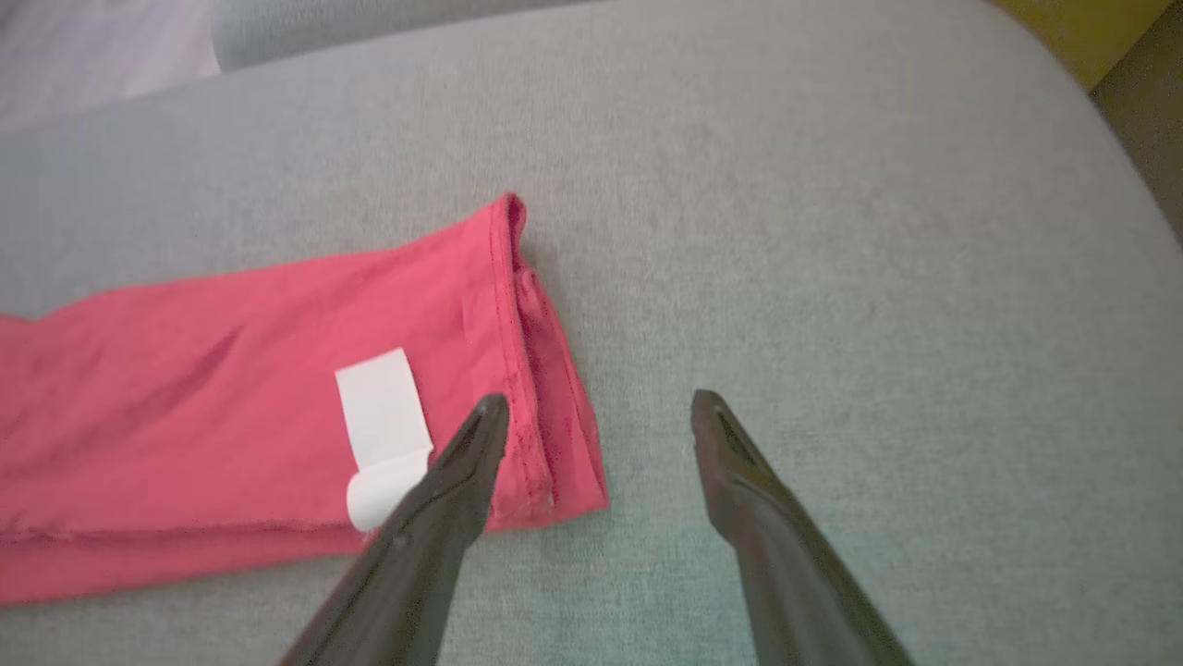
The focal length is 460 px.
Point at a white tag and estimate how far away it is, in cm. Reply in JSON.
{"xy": [379, 417], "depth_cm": 14.9}
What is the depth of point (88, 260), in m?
0.23
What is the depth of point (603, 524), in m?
0.16
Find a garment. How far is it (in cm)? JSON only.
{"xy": [232, 370], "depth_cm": 16.3}
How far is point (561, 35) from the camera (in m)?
0.26
